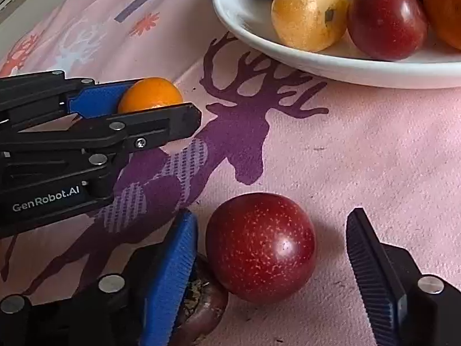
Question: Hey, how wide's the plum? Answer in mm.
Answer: 36 millimeters

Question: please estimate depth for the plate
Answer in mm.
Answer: 125 millimeters

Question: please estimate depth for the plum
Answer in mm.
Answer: 103 millimeters

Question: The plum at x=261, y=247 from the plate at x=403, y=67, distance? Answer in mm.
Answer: 82 millimeters

